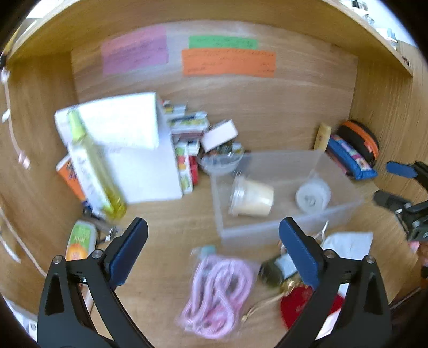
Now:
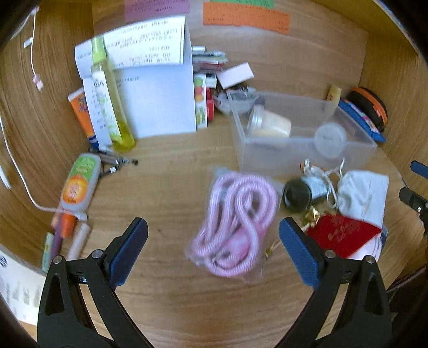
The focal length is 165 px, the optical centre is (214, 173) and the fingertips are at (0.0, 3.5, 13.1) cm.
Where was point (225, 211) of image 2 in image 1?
[206, 291]
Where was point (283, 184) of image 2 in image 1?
[260, 265]
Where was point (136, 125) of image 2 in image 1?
[124, 191]
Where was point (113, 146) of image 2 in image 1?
[105, 213]
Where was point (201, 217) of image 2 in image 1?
[188, 288]
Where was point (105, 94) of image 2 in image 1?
[89, 173]
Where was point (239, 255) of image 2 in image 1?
[218, 325]
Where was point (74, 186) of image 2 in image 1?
[75, 254]
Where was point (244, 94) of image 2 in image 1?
[228, 157]
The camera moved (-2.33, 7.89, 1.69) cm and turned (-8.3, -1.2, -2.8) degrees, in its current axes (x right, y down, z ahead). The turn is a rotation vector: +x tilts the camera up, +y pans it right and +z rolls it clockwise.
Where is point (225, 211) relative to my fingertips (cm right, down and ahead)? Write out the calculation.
Same point in image 1: (206, 291)
Lens distortion: too large to triangulate
Depth ≈ 16.4 cm
Right of the camera = (x - centre x) * depth / focal length = (225 - 214) * 16.4 / 165 = 1.1 cm
Down from the camera = (y - centre y) * depth / focal length = (211 - 173) * 16.4 / 165 = 3.8 cm
Offset = (right, down, depth) - fingertips = (1.1, 3.8, 16.4) - (0.0, 3.5, 13.1) = (1.1, 0.3, 3.3) cm
Is that point where the fingertips would close? no
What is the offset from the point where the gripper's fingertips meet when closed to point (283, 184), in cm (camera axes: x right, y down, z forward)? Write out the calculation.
Same point in image 1: (260, 265)
Lens distortion: too large to triangulate
Depth ≈ 18.1 cm
Right of the camera ≈ 8.2 cm
Down from the camera ≈ 1.3 cm
Offset = (right, down, depth) - fingertips = (8.2, 1.3, 18.1) - (0.0, 3.5, 13.1) = (8.2, -2.2, 5.0) cm
Is that point where the fingertips would close? no
